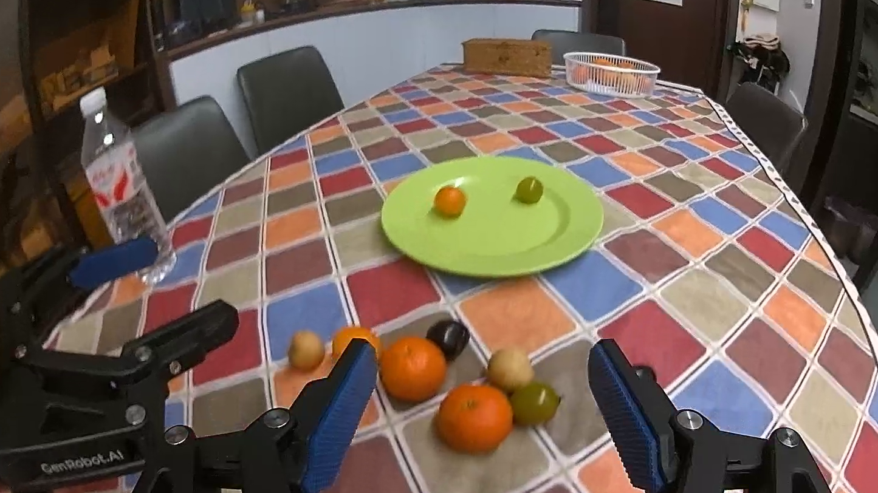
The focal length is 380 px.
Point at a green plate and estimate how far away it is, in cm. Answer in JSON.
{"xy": [538, 249], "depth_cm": 32.0}
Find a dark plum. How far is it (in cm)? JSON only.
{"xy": [448, 338], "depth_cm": 23.5}
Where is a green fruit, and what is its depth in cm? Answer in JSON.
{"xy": [535, 404], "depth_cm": 19.3}
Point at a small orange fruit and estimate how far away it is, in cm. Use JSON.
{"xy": [448, 200], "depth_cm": 36.1}
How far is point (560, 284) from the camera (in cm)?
30.0
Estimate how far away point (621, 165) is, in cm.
48.8
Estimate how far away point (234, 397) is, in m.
0.205
